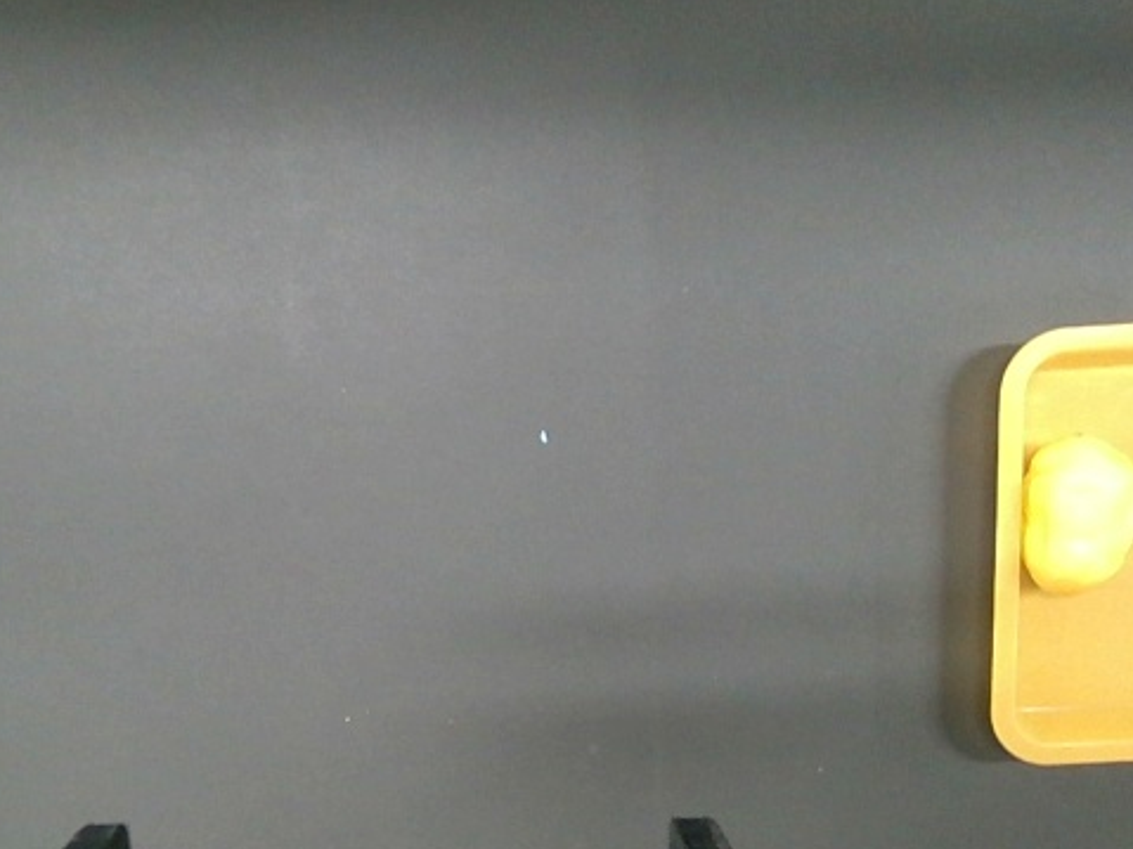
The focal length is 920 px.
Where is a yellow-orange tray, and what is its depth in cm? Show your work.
Pixel: (1103, 668)
Endpoints: (1101, 327), (1101, 760)
Span in pixels = 760 - 327 = 433 px
Real span ~ 26.1 cm
Depth = focal length * real span / span in pixels = 920 * 26.1 / 433 = 55.5 cm
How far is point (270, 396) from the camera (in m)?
0.566
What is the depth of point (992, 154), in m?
0.532
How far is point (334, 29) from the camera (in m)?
0.532
